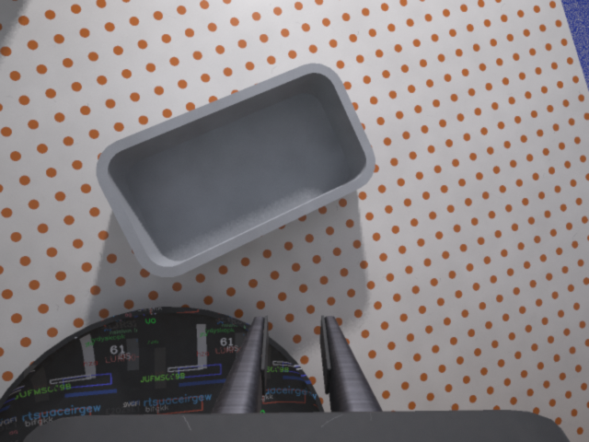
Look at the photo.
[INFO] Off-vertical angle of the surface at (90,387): 90 deg
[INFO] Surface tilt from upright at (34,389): 65 deg
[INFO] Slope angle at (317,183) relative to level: 0 deg
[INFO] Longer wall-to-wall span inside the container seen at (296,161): 16.2 cm
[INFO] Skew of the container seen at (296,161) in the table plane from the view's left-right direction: 26 deg
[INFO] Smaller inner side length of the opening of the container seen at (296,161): 8.1 cm
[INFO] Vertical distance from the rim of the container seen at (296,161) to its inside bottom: 3.7 cm
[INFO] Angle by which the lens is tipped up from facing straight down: 10 deg
